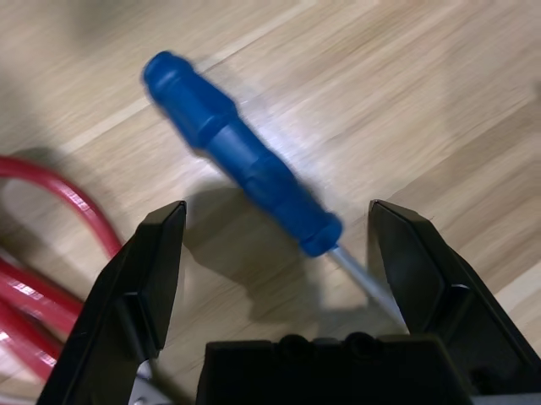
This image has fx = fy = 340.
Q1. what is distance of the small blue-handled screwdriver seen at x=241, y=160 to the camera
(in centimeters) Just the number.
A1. 12.5

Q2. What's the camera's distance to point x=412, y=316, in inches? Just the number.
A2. 3.9

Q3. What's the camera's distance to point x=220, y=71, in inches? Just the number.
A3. 5.5

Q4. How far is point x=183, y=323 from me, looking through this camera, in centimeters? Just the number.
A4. 14.7

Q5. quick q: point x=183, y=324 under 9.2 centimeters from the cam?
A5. no

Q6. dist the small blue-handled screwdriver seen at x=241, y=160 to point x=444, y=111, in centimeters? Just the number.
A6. 9.4

